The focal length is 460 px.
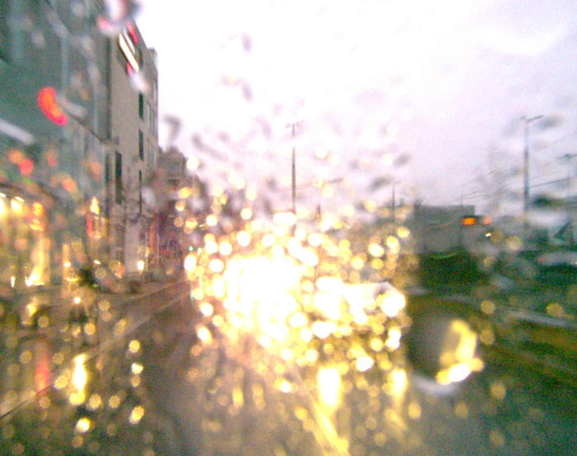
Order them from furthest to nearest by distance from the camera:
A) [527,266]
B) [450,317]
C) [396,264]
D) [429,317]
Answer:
[396,264]
[429,317]
[450,317]
[527,266]

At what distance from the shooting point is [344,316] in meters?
9.44

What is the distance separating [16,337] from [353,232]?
800 cm

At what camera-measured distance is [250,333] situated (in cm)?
960

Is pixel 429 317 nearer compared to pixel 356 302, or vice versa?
pixel 356 302

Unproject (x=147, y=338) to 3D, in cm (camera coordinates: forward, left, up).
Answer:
(936, 304, -235)

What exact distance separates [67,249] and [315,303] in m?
17.5

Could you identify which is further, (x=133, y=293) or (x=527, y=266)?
(x=133, y=293)

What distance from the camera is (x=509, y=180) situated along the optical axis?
2203 cm

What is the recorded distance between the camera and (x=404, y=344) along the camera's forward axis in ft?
28.9

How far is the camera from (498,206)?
73.0ft

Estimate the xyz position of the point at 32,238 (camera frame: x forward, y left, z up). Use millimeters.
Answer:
(18539, 11036, -432)

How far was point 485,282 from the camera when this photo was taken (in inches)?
341

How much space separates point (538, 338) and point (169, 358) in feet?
18.1

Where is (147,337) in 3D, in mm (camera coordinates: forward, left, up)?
(9600, 3105, -2373)

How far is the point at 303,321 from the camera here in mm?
9857

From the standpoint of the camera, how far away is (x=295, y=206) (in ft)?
155

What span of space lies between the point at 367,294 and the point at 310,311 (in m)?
1.21

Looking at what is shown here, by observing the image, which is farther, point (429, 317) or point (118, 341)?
point (429, 317)

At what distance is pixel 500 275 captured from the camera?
27.2ft

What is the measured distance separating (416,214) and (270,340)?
25232mm

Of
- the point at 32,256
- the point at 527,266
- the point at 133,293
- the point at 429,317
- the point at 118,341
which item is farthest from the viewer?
the point at 133,293

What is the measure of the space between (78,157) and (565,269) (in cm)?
2354
